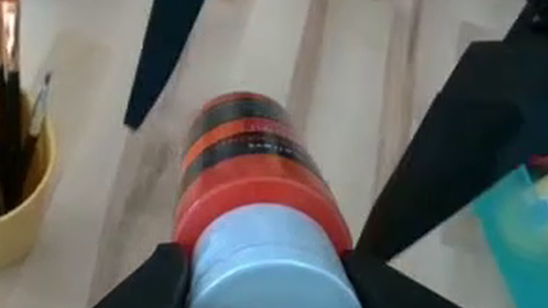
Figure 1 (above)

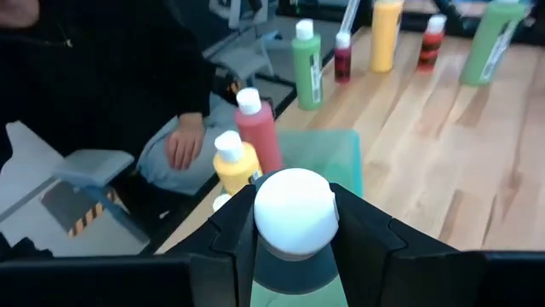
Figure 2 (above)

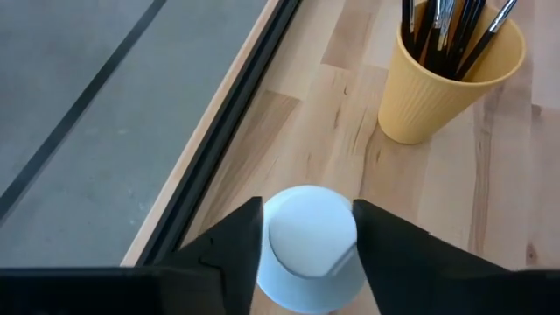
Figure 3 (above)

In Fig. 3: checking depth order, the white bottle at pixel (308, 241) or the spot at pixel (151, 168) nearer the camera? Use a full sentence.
Of the white bottle at pixel (308, 241) and the spot at pixel (151, 168), the lower depth value goes to the white bottle at pixel (308, 241).
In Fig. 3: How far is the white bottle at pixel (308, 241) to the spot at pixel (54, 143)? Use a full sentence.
The distance from the white bottle at pixel (308, 241) to the spot at pixel (54, 143) is 159.9 centimeters.
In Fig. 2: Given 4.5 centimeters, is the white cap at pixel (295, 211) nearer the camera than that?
no
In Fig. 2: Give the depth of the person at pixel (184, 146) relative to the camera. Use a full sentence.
In camera coordinates, the person at pixel (184, 146) has a depth of 67.2 centimeters.
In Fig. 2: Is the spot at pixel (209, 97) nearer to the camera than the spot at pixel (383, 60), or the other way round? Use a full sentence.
Between the spot at pixel (383, 60) and the spot at pixel (209, 97), the one that comes first in depth is the spot at pixel (383, 60).
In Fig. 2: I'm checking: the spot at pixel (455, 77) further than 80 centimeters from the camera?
no
